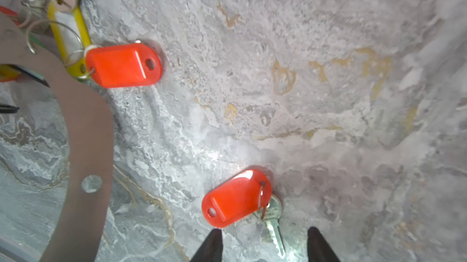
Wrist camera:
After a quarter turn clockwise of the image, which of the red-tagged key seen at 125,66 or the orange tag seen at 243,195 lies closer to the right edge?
the red-tagged key
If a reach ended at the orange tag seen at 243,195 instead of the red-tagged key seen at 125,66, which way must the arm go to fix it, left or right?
left
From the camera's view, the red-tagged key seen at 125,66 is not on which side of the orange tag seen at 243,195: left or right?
right
